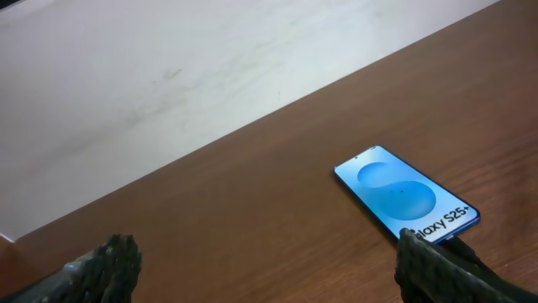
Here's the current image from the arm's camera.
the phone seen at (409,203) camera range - 0.282 m
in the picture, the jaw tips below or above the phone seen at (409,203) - Below
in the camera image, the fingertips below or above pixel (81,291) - Above
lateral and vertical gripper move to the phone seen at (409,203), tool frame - Right 0.146 m and down 0.099 m
